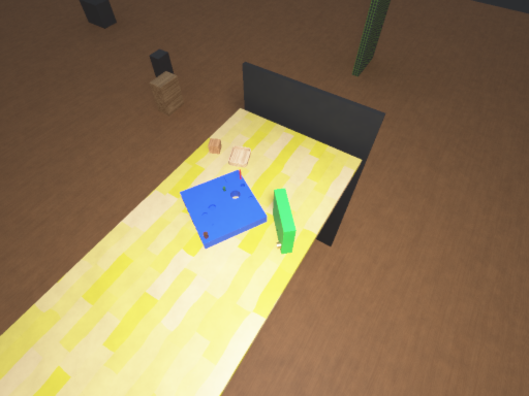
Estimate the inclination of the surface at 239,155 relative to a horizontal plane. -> Approx. 1 degree
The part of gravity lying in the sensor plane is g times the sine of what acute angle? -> Approx. 35 degrees
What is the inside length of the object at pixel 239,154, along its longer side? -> Approx. 8.0 cm
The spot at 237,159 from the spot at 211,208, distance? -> Approx. 24.9 cm
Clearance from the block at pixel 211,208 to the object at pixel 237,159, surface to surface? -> Approx. 4.2 cm
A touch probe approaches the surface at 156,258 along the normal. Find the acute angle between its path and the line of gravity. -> Approx. 0 degrees
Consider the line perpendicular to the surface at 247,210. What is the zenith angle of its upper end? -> Approx. 0 degrees
